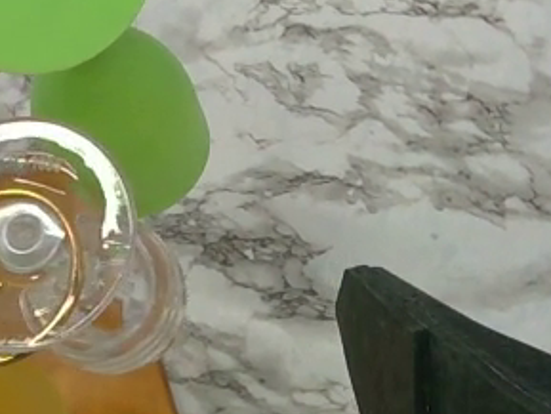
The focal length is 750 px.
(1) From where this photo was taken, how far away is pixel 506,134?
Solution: It's roughly 56.8 centimetres from the lens.
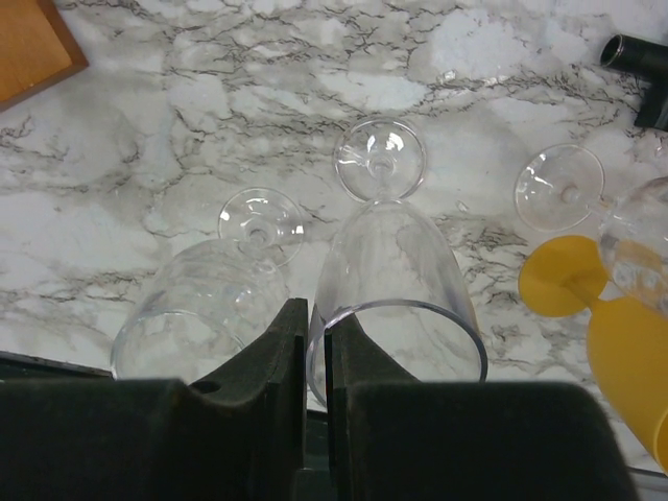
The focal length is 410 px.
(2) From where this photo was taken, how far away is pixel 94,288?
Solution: It's roughly 34.8 centimetres from the lens.
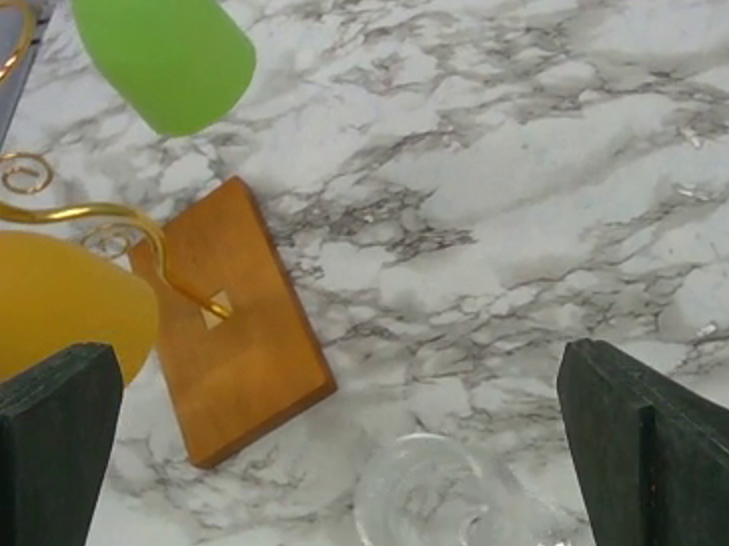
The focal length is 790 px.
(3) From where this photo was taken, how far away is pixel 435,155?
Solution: It's roughly 61.5 centimetres from the lens.
